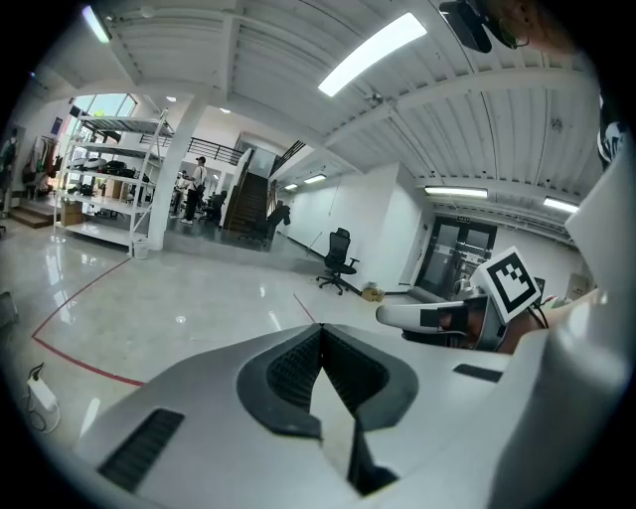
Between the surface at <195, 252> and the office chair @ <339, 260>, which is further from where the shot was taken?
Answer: the office chair @ <339, 260>
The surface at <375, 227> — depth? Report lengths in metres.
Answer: approx. 2.85 m
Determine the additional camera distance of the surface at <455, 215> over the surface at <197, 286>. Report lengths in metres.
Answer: approx. 1.78 m
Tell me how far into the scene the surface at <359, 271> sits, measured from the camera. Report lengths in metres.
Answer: approx. 2.98 m
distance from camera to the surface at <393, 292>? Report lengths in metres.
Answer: approx. 3.52 m
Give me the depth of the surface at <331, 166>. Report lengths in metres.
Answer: approx. 3.81 m
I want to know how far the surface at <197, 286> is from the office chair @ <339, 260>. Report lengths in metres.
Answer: approx. 2.39 m
